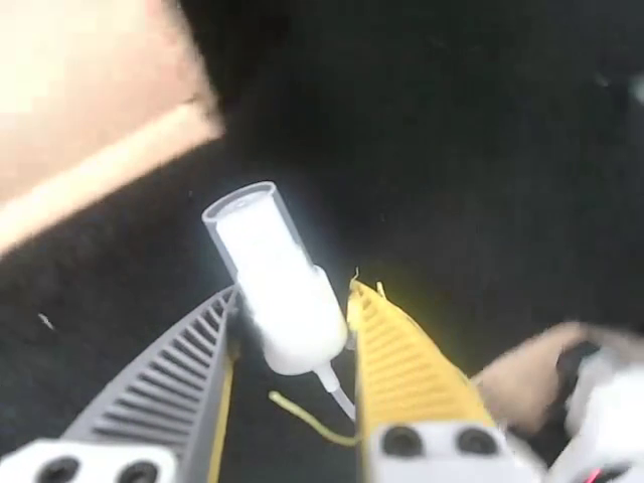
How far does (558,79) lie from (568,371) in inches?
4.35

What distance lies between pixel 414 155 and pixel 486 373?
0.303ft

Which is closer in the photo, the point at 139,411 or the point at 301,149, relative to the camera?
the point at 139,411

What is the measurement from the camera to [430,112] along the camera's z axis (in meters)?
0.15

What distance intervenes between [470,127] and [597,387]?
105 mm

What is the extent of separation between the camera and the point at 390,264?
164 millimetres

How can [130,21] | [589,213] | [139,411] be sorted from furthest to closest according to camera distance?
[589,213] > [130,21] > [139,411]

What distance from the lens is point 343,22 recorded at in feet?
0.47

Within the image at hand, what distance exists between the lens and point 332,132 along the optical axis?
0.493 ft

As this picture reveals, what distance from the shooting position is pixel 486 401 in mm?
184

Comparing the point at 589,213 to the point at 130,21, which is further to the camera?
the point at 589,213

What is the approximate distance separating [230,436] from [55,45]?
0.14 metres

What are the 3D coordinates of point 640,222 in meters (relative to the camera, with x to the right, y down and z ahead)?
(0.126, -0.004, 0.174)

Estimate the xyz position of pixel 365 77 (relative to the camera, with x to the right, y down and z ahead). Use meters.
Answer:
(0.018, -0.050, 0.147)

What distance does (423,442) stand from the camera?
0.08m

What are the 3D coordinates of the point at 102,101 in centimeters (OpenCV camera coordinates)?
(-6.3, -4.0, 13.8)

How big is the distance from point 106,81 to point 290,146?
0.06 metres

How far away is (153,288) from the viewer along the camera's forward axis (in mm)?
155

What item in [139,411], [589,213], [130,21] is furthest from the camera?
[589,213]

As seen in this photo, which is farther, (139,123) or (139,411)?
(139,123)

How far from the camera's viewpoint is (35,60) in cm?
13.4

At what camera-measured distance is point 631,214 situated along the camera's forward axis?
0.568 feet

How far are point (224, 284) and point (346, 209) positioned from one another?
0.162 feet
